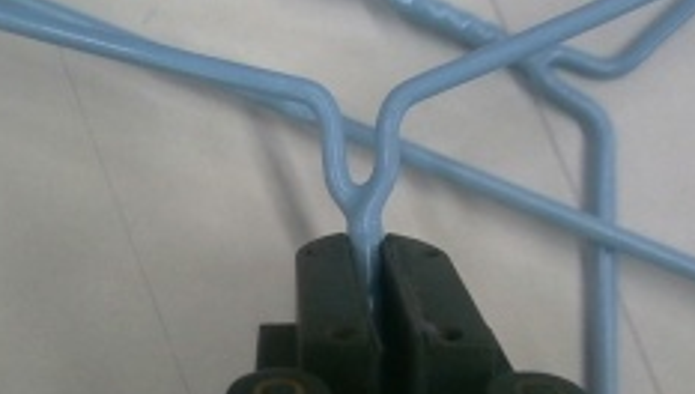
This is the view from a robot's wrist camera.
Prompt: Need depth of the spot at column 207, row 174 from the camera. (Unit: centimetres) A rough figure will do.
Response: 14 centimetres from the camera.

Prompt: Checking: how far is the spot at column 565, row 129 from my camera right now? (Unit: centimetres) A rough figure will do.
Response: That's 14 centimetres.

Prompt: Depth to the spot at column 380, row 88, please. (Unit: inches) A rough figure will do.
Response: I'd estimate 6 inches.

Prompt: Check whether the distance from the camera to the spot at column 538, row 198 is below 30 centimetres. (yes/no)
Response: Yes

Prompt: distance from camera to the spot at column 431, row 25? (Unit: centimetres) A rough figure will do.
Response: It's roughly 15 centimetres from the lens.

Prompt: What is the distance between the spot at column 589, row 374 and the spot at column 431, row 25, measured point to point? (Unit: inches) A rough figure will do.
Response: About 3 inches.

